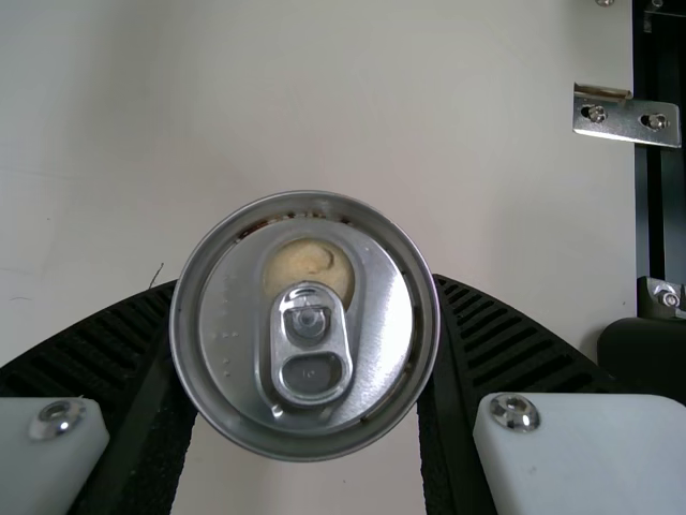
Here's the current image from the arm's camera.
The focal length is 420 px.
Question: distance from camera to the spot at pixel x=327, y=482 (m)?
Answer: 0.21 m.

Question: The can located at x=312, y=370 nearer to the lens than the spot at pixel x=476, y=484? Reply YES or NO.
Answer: NO.

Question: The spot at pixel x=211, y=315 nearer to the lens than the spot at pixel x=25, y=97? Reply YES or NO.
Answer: YES.

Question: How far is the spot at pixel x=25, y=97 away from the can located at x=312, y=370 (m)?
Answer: 0.31 m.

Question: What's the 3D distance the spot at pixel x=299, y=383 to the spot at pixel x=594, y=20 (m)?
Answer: 0.34 m.

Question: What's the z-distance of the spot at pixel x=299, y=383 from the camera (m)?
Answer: 0.09 m.

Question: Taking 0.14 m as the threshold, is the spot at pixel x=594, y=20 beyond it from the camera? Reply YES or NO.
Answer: YES.

